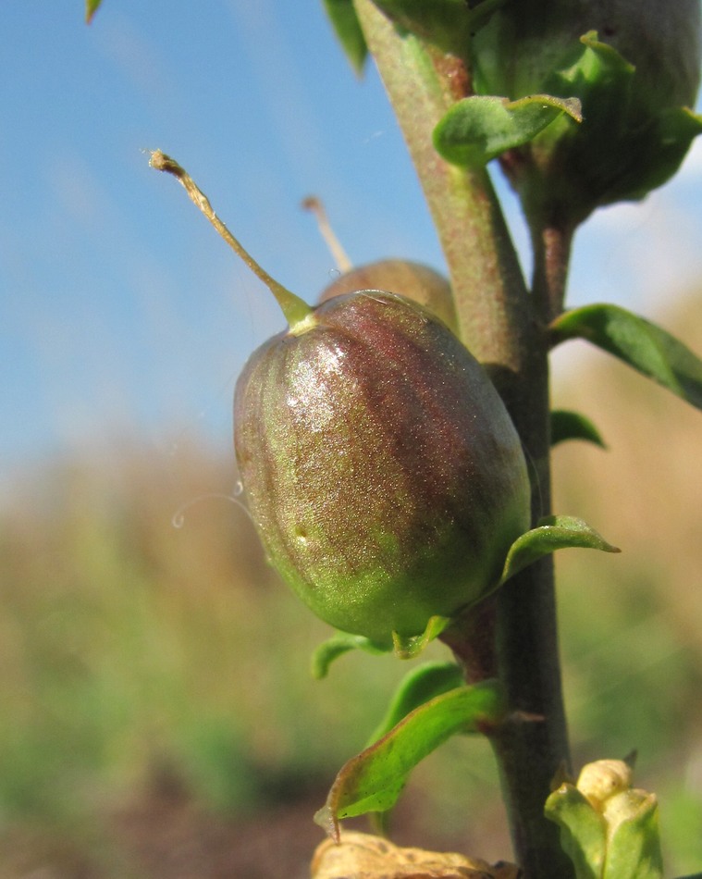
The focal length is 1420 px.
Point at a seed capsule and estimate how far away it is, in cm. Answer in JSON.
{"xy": [373, 458], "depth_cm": 3.1}
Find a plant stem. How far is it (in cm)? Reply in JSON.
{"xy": [529, 408], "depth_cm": 3.5}
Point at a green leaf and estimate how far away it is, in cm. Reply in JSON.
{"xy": [407, 751], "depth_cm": 3.2}
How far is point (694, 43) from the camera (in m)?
0.036
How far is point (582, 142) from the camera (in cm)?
3.6
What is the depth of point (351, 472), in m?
0.031
